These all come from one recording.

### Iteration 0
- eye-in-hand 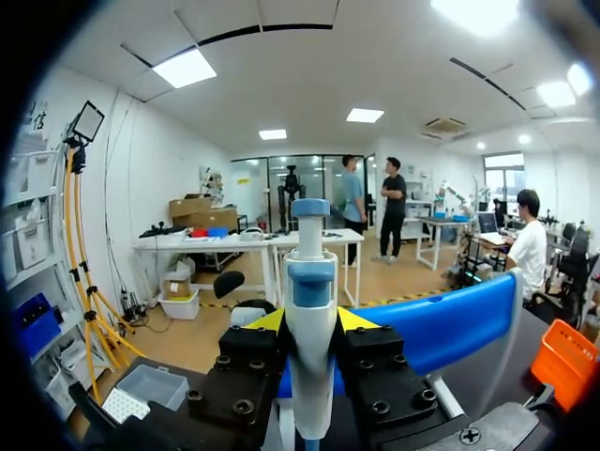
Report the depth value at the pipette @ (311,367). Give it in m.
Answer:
0.08 meters
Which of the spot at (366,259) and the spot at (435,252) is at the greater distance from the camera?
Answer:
the spot at (366,259)

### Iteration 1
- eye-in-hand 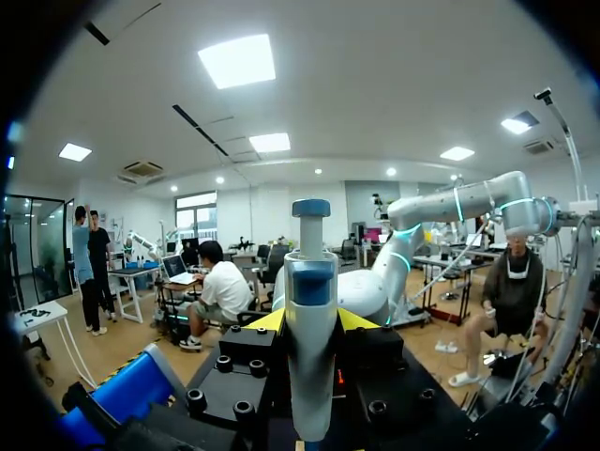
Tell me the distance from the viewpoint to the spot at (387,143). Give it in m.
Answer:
3.13 meters
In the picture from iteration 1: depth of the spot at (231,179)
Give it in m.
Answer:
4.52 meters
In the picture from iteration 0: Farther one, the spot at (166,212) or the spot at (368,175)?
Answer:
the spot at (368,175)
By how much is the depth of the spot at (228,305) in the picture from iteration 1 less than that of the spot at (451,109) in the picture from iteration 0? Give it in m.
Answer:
0.57 meters
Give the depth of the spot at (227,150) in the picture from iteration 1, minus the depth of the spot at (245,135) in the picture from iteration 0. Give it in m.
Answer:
-1.03 meters
